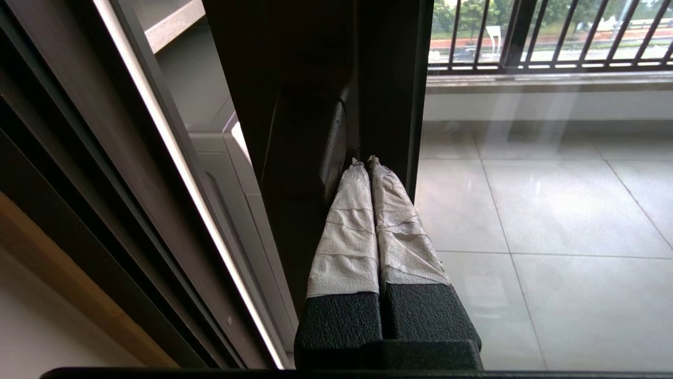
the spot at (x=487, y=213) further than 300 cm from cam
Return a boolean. False
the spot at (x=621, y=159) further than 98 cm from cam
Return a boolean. True
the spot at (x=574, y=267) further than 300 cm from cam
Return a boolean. False
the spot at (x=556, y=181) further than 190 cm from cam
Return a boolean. False
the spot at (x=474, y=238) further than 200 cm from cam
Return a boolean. False
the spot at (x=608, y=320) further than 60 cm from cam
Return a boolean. True
